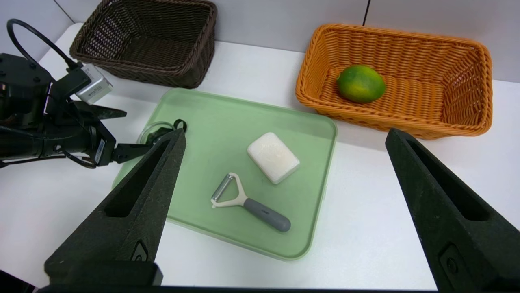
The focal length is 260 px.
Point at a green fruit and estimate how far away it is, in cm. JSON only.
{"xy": [362, 86], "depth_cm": 45.6}
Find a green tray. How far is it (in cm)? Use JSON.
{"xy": [228, 121], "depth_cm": 54.1}
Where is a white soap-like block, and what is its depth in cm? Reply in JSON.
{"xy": [269, 153], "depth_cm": 46.8}
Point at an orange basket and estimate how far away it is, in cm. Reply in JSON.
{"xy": [434, 67], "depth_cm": 49.3}
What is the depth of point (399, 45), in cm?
48.7
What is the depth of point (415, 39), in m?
0.47
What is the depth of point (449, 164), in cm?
45.1
